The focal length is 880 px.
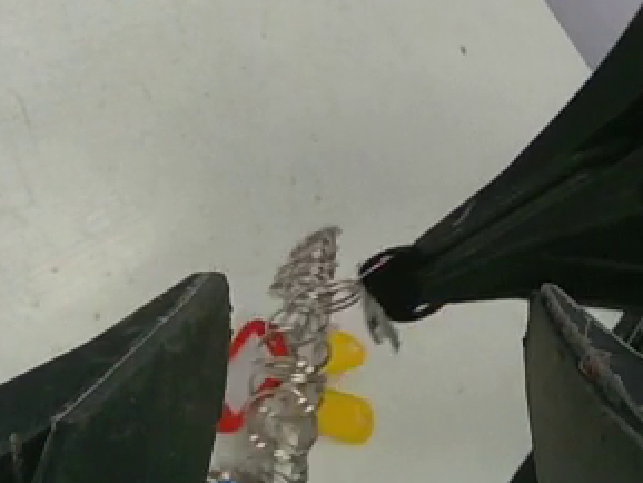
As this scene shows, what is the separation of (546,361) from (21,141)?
0.311 metres

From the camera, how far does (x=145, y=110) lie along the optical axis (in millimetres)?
435

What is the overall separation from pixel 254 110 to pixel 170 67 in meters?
0.053

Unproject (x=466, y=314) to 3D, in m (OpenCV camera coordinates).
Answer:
(0.088, 0.044, 0.527)

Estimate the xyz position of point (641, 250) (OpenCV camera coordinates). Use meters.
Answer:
(0.090, 0.003, 0.240)

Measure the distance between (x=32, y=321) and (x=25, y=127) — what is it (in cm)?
8.8

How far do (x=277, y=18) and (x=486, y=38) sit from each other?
0.230 meters

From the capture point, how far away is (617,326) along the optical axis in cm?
64.5

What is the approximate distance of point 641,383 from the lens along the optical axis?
0.096 meters

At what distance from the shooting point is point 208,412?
0.455ft

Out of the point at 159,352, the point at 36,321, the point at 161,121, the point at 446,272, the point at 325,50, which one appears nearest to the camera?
the point at 159,352

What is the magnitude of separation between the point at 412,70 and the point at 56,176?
293 mm

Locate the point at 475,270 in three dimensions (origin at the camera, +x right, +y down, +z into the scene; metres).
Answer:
(0.045, 0.008, 0.256)

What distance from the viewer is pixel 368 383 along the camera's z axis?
452 millimetres

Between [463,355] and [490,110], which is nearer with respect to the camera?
[463,355]

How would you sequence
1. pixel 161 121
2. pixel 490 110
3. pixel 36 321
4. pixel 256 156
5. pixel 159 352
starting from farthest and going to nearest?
pixel 490 110 > pixel 256 156 > pixel 161 121 > pixel 36 321 > pixel 159 352

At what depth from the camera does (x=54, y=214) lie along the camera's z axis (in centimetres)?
38.0

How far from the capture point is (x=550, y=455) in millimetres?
120

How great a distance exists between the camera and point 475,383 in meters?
0.506

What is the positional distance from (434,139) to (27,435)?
520mm

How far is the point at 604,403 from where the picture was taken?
90 millimetres

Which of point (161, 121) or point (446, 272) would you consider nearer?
point (446, 272)

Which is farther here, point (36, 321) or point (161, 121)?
point (161, 121)
